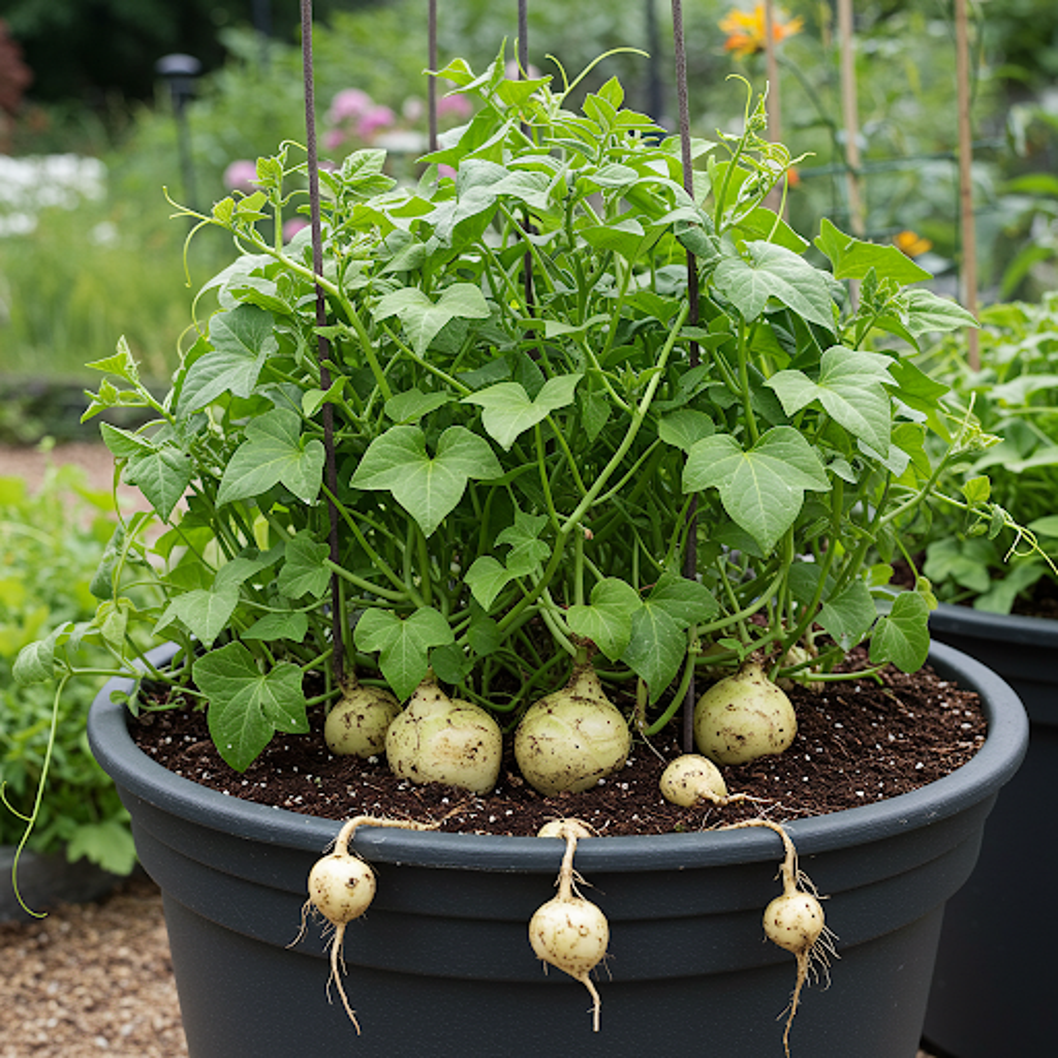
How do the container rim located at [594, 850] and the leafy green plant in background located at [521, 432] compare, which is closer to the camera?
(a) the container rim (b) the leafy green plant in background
a
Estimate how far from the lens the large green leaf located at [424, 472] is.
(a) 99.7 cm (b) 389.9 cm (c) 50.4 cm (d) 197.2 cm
a
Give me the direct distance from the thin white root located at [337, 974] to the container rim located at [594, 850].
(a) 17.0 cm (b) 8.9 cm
a
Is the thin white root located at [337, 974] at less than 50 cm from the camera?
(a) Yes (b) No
b
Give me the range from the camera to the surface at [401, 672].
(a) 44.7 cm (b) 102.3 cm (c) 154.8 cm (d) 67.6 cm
b
